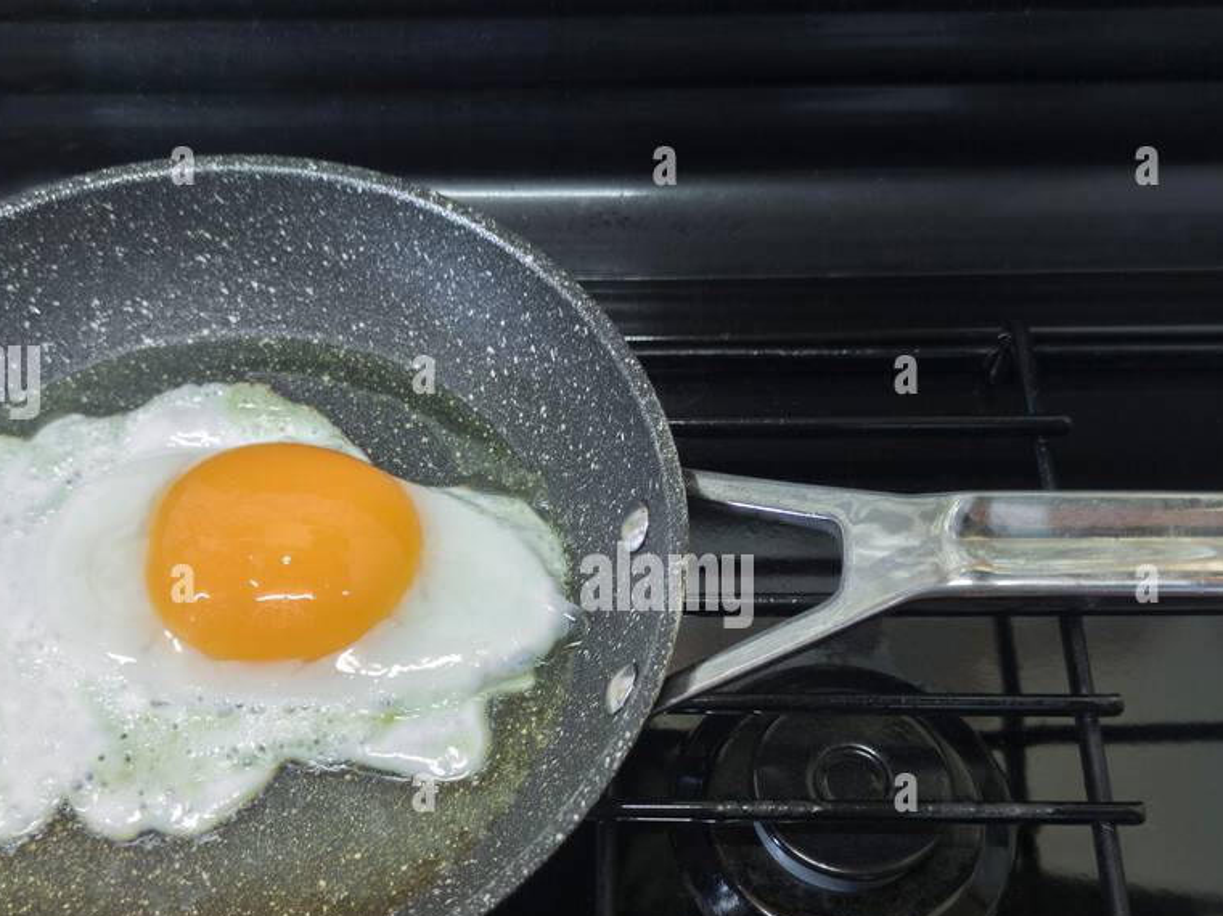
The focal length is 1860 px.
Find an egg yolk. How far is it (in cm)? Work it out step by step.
Position in the image: (278, 553)
Edge pixels: (147, 574), (418, 529)
Size in pixels = sqrt((418 - 147)^2 + (574 - 529)^2) = 275 px
True size ≈ 5.4 cm
Depth = focal length * true size / size in pixels = 1860 * 5.4 / 275 = 36.5 cm
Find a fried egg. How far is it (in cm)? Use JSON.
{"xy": [193, 621], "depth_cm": 36.4}
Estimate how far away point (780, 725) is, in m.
0.355
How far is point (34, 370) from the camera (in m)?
0.404
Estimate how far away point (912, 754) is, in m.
0.352
